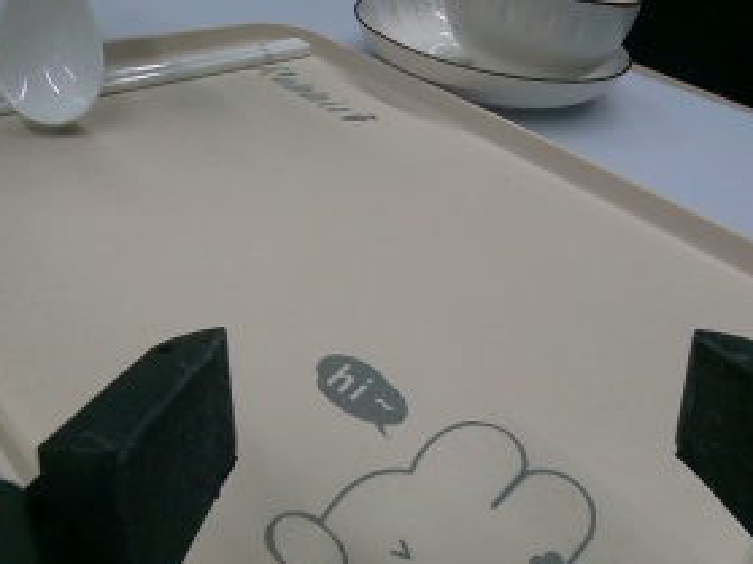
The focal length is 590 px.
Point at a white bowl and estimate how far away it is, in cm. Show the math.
Location: (527, 36)
Edge pixels: (457, 39), (622, 39)
Size in the image = 622 − 457 = 165 px
Real size ≈ 9.3 cm
Distance from the camera = focal length × real size ÷ size in the image = 590 × 9.3 ÷ 165 = 33.3 cm
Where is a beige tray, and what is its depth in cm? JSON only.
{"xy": [298, 203], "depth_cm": 24.8}
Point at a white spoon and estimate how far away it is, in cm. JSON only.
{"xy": [47, 63], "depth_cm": 27.0}
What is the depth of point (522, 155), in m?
0.303
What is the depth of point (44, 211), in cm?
22.3
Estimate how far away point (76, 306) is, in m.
0.189
